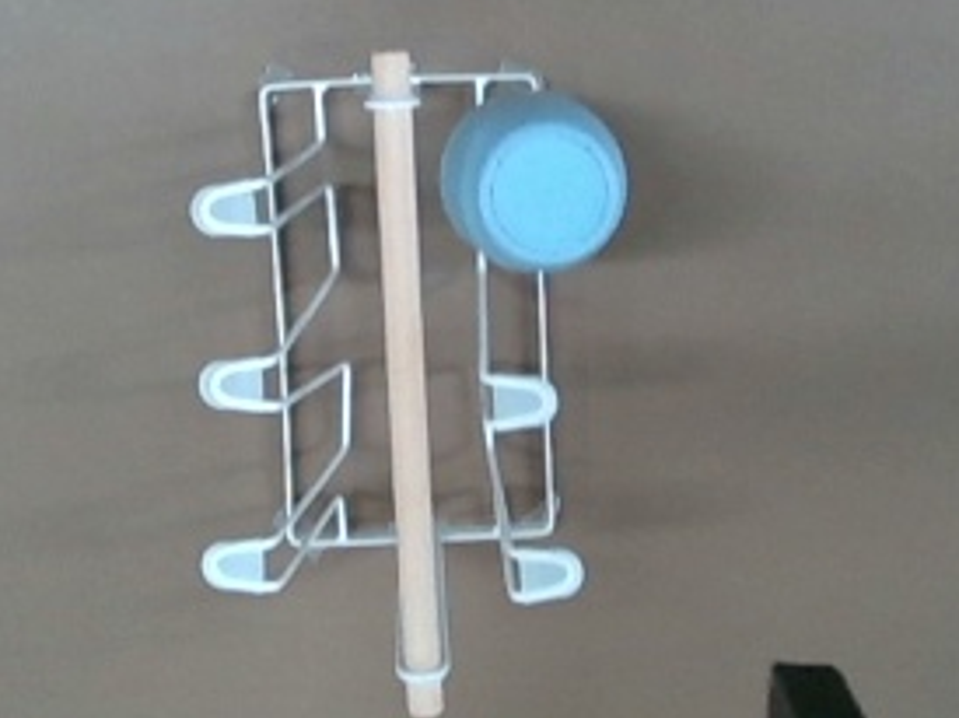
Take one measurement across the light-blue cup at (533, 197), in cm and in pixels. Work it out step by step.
True span ≈ 6.9 cm
Edges: (533, 92), (533, 271)
Apparent span = 271 - 92 = 179 px
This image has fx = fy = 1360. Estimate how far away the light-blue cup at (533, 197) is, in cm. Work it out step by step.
Distance from the camera = focal length · true span / apparent span = 1360 · 6.9 / 179 = 52.4 cm
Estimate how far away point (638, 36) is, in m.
0.655
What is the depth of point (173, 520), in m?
0.684
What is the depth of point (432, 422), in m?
0.679
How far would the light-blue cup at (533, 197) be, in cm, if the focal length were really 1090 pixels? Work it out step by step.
Distance from the camera = focal length · true span / apparent span = 1090 · 6.9 / 179 = 42.0 cm
